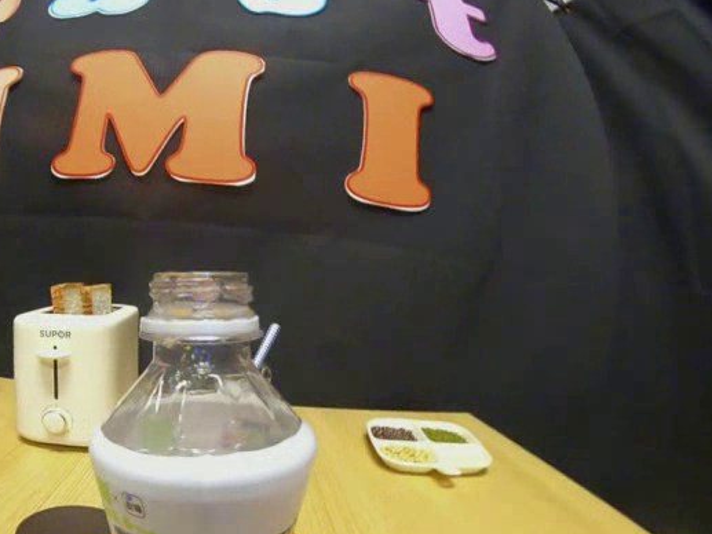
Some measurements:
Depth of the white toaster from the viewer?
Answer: Around 35.7 cm
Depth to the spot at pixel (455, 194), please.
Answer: Around 76.8 cm
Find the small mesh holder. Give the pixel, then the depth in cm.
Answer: Can't see any small mesh holder
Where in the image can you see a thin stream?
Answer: Not in this picture
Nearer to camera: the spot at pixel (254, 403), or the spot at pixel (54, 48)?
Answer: The spot at pixel (254, 403)
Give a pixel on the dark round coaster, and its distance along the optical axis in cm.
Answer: (58, 531), 20.5 cm
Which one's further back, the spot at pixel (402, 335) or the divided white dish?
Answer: The spot at pixel (402, 335)
